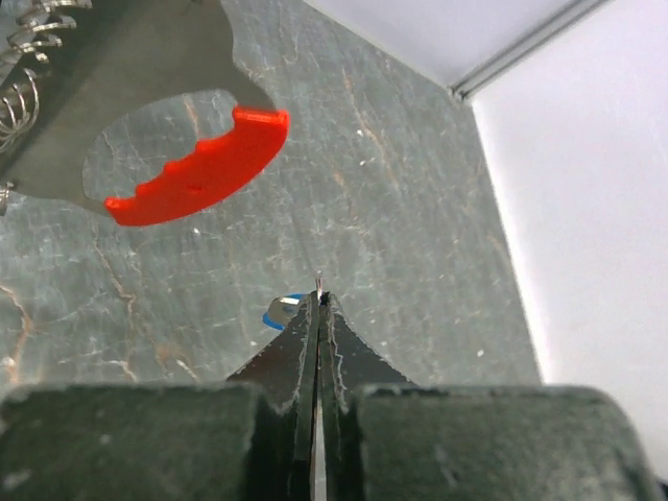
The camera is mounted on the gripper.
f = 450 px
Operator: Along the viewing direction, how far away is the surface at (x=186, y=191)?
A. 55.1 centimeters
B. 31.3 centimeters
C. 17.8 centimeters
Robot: C.
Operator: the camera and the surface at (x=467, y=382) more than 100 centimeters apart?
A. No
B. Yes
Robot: A.
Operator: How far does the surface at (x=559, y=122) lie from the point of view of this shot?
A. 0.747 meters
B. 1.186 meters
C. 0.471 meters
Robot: A.
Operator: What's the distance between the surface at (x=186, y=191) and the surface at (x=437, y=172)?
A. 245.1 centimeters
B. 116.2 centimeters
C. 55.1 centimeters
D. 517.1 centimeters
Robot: C.
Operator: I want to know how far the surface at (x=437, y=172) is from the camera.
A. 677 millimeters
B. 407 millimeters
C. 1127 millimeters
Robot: A.
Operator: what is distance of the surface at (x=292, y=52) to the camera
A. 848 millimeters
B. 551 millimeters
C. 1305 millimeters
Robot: B.
